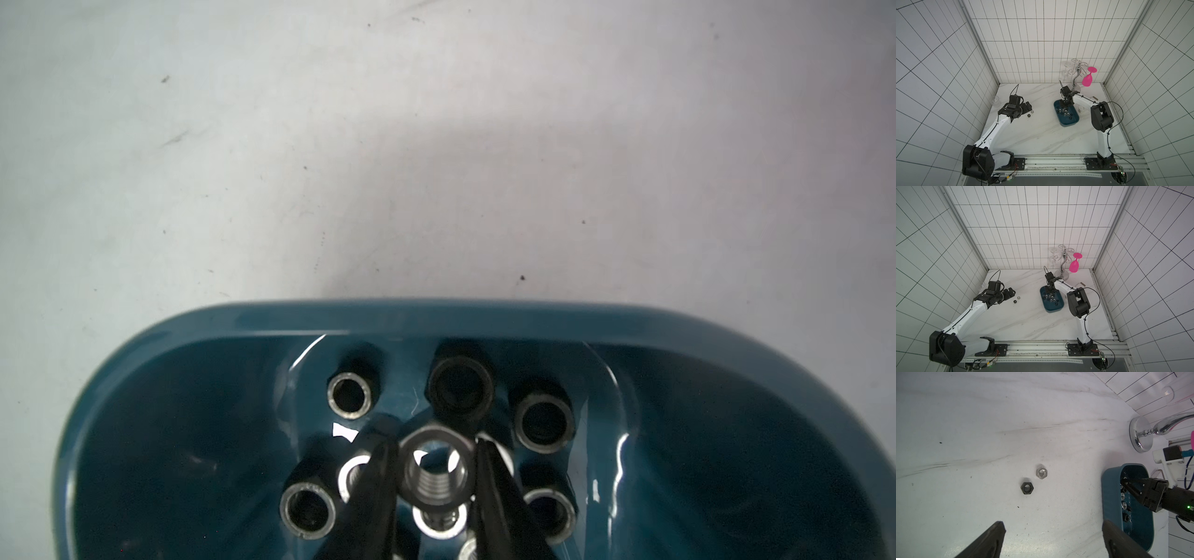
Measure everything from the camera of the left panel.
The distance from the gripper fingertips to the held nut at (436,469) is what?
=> Distance is 6mm.
